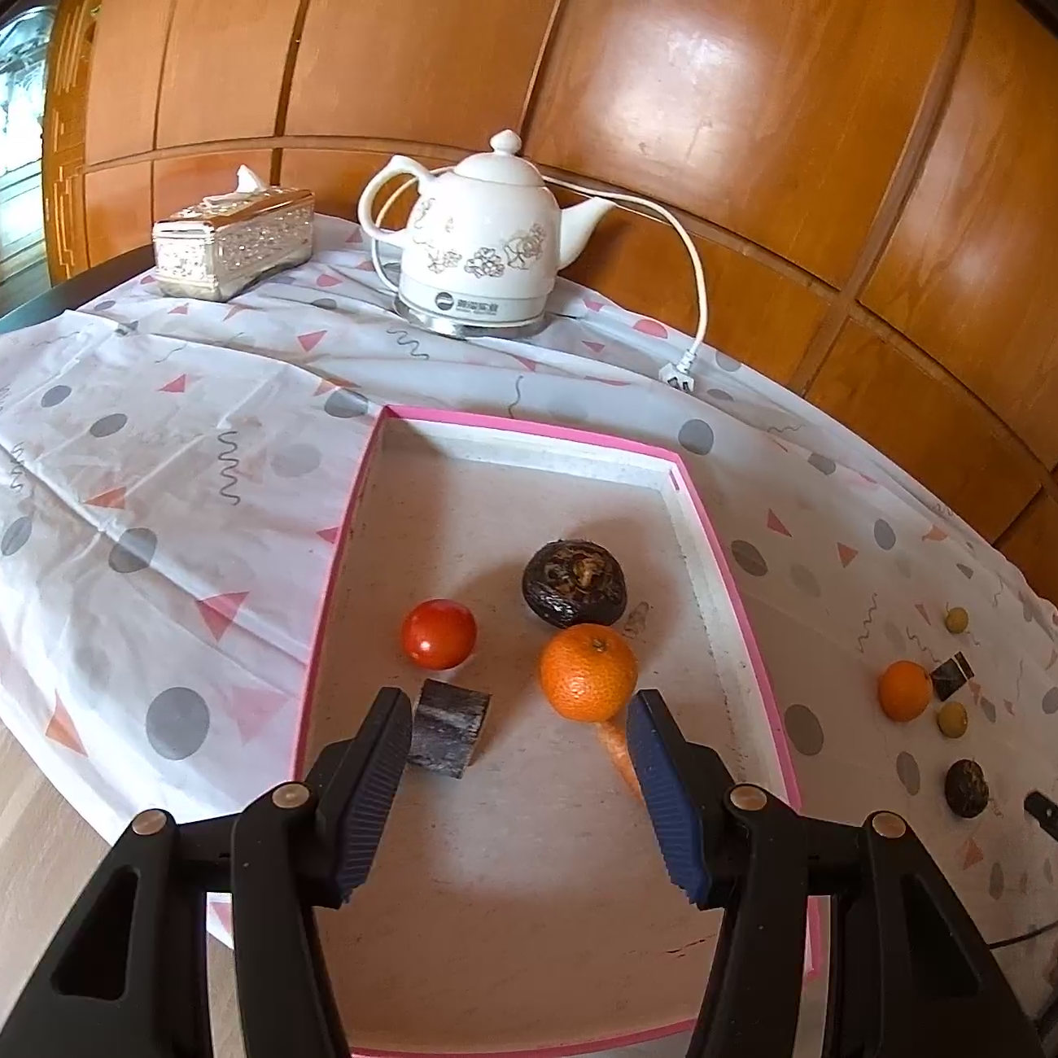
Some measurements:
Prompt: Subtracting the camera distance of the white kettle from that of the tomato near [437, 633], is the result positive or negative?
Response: negative

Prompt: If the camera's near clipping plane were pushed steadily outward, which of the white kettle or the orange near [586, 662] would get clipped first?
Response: the orange

